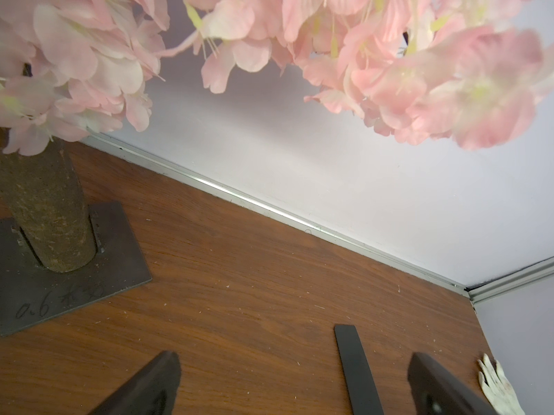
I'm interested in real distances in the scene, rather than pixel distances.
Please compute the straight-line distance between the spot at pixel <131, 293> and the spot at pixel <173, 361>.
Around 28.5 cm

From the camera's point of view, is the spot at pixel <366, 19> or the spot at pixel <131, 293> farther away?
The spot at pixel <131, 293>

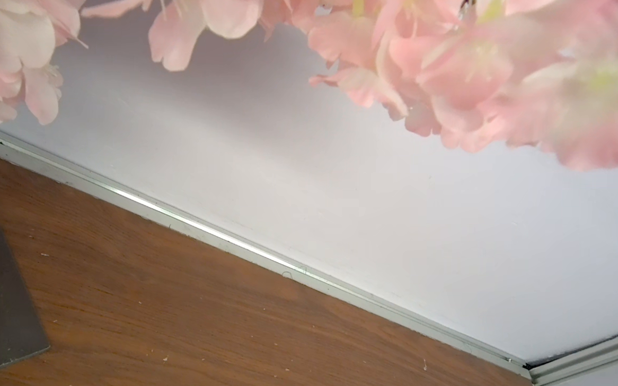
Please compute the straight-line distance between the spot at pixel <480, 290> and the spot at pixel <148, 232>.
Around 49.7 cm

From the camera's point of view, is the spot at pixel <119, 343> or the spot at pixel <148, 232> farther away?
The spot at pixel <148, 232>

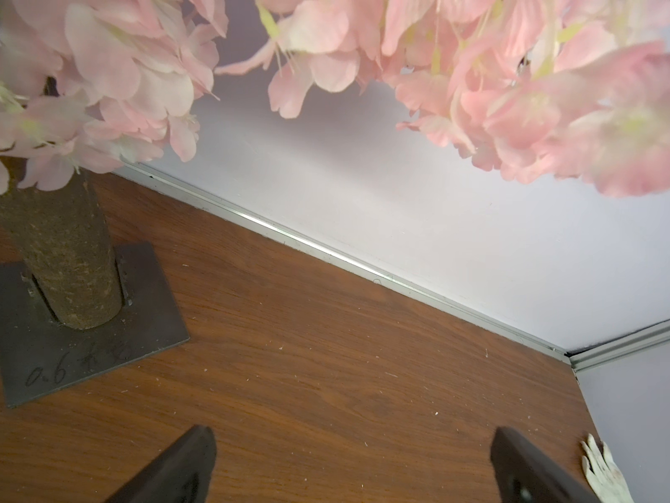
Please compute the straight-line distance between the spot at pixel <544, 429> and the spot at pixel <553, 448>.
Around 2.8 cm

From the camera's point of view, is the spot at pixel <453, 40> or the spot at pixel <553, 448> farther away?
The spot at pixel <553, 448>

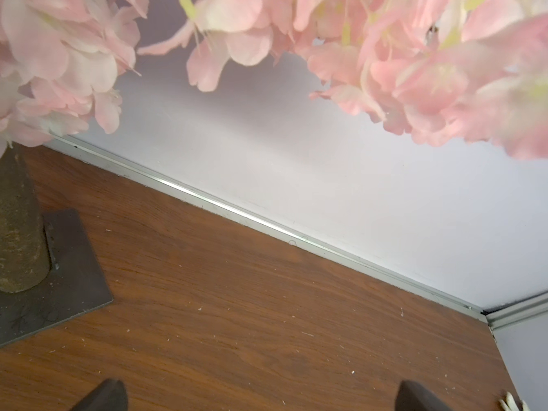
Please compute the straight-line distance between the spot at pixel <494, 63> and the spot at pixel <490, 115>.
Around 1.6 cm

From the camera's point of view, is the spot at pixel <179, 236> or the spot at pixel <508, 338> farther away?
The spot at pixel <508, 338>

